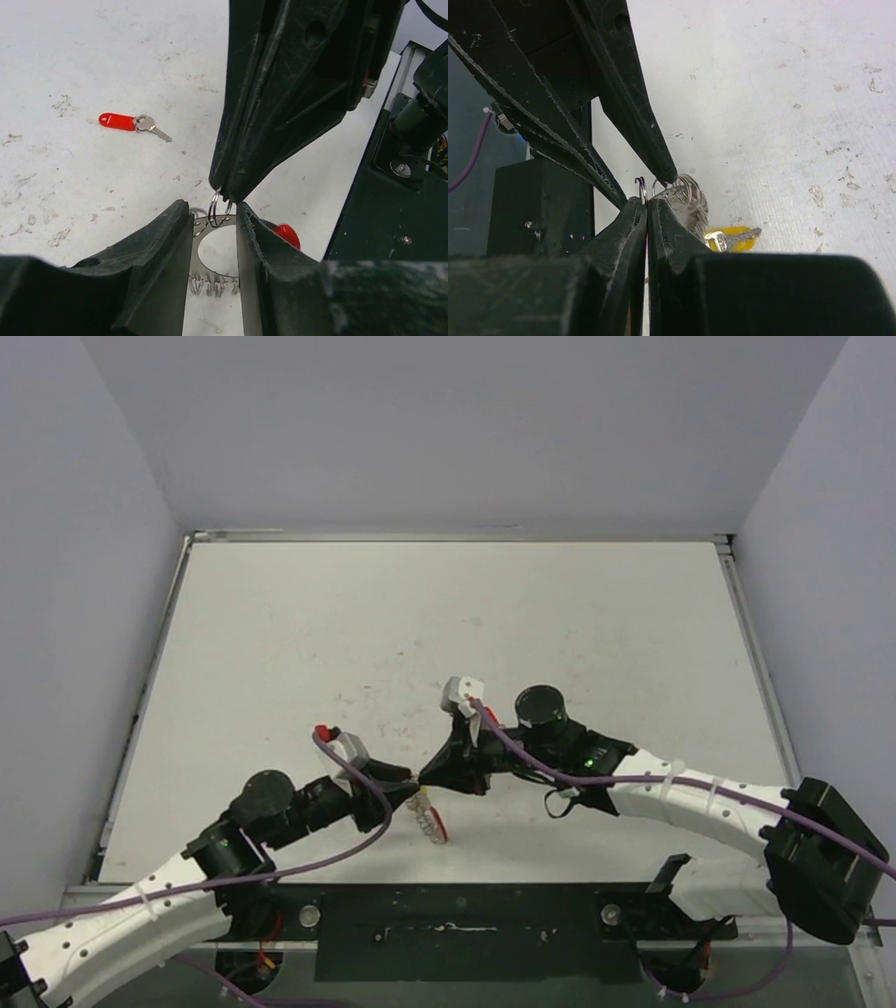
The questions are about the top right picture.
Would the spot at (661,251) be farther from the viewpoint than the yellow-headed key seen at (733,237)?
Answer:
no
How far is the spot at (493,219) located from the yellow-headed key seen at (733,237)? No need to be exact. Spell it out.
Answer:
twenty-eight centimetres
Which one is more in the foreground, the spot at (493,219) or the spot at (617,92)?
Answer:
the spot at (617,92)
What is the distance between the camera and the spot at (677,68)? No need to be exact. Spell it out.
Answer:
thirty-nine centimetres
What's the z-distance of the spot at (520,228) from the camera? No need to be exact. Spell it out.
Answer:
thirty-four centimetres
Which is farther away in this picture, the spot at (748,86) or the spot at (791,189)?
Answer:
the spot at (748,86)
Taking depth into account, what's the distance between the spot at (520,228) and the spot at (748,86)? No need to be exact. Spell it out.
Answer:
thirty-one centimetres
